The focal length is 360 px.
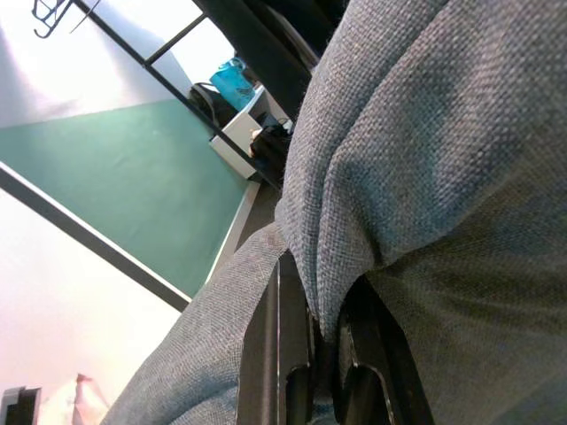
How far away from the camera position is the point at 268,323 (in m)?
0.071

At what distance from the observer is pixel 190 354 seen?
11.6cm

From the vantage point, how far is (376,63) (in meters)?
0.061

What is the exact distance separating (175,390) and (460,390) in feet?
0.294

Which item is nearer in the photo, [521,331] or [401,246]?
[401,246]

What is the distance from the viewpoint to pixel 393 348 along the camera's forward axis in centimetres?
6.9

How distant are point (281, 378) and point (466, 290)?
0.186 ft

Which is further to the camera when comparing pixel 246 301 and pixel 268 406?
pixel 246 301

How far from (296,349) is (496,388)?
0.290 ft

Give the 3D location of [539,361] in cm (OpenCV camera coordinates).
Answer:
(8.0, 4.8, 11.2)

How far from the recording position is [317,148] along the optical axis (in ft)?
0.217

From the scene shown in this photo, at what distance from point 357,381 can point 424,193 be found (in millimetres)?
37

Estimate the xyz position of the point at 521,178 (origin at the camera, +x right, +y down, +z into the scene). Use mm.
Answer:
(42, -5, 63)

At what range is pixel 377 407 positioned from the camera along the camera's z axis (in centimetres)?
6.5

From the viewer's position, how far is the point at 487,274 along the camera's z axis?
0.089 m

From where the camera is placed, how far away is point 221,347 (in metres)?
0.107

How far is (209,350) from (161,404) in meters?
0.028

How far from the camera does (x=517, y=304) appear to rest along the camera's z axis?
0.095m

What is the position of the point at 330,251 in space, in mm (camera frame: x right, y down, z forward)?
(9, 8, 69)

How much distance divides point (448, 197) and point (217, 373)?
81 millimetres
